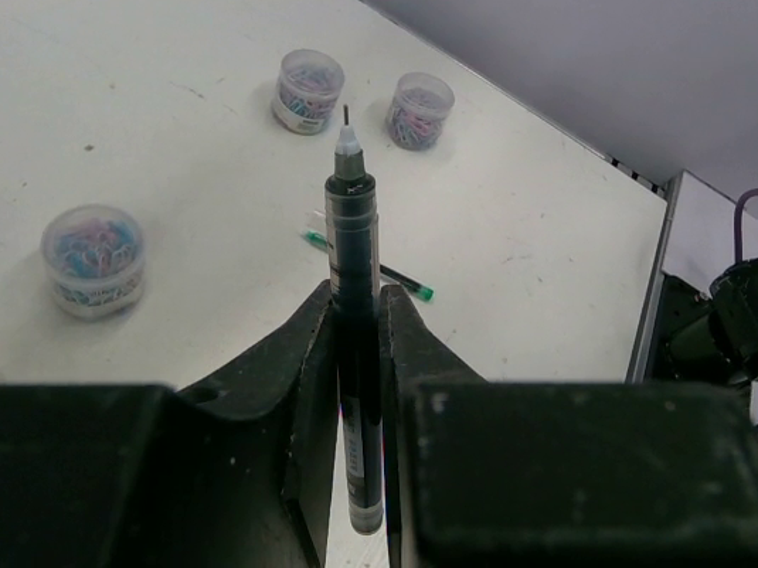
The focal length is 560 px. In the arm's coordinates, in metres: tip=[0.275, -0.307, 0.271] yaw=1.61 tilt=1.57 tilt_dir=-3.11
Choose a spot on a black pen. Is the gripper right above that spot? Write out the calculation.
Black pen: at (352, 214)
Going straight down, the gripper lands at: (239, 508)
Gap right in the image ≈ -0.017 m (measured parallel to the ground, though from here the point appears right of the landing spot)
Gap up in the image ≈ -0.015 m (measured parallel to the ground, though from here the point appears above the landing spot)
Image right, in the arm's axes = (cos(yaw), sin(yaw)) = (cos(1.61), sin(1.61)) = (-0.039, 0.999)
Image up, in the arm's axes = (-sin(yaw), cos(yaw)) = (-0.999, -0.039)
Move = gap right × image right + gap up × image up = -0.017 × (-0.039, 0.999) + (-0.015) × (-0.999, -0.039) = (0.016, -0.016) m
Goal = tip + move = (0.275, -0.307) + (0.016, -0.016) = (0.291, -0.323) m
Length of the move = √(0.016² + (-0.016)²) = 0.023 m
Lined up (within 0.02 m)? 0.023 ≥ 0.02, so no
